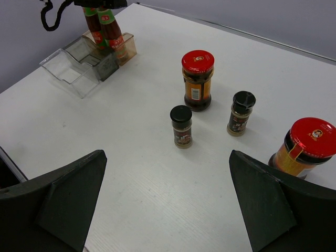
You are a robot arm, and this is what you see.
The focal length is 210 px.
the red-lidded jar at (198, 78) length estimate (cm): 13.9
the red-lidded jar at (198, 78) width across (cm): 5.6
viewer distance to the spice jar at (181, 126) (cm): 38.2
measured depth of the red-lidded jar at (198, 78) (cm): 41.5
